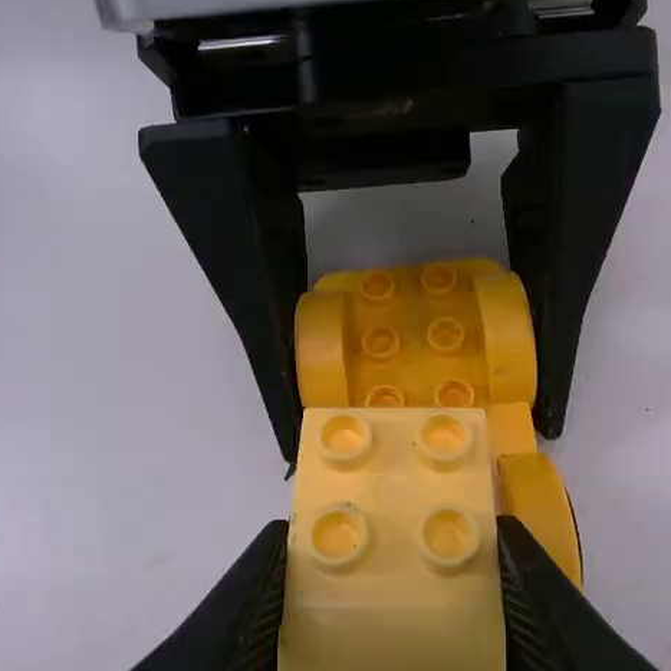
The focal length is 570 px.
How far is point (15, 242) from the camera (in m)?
0.195
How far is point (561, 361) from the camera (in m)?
0.128
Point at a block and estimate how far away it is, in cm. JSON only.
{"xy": [392, 575], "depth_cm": 8.1}
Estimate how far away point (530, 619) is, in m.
0.061
